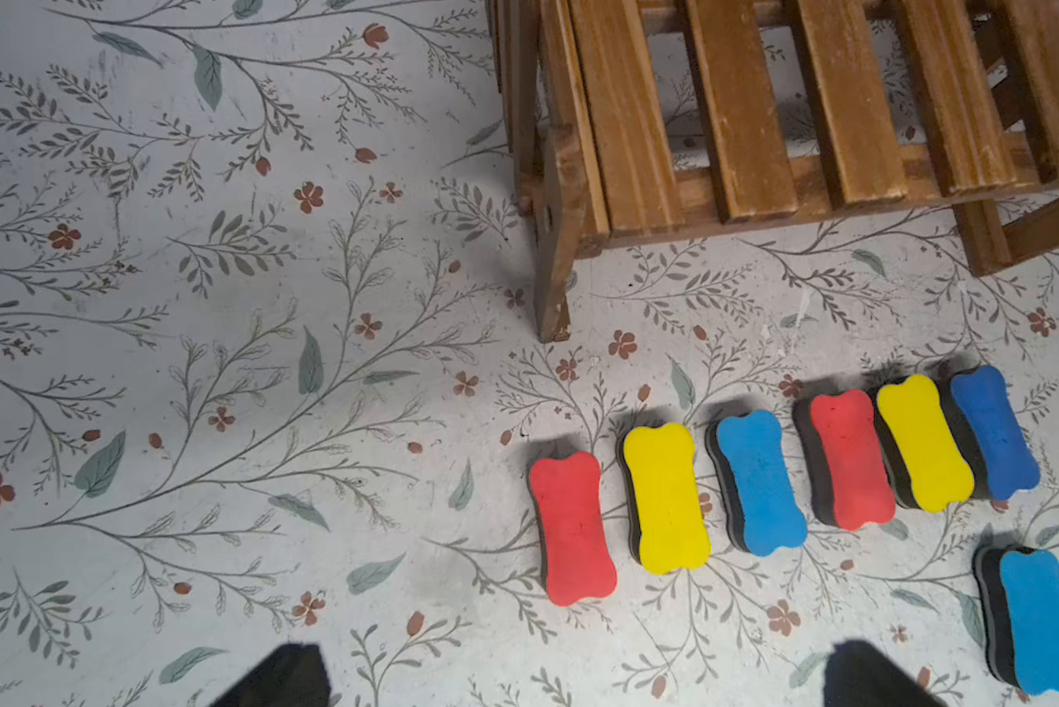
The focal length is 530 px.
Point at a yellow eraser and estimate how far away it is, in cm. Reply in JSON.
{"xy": [659, 449], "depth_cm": 28.3}
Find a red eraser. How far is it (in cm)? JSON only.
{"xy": [564, 481], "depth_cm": 27.4}
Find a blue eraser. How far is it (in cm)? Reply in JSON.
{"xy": [981, 396], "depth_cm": 30.5}
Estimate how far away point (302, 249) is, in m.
0.299
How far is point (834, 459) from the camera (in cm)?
29.0
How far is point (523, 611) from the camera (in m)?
0.281
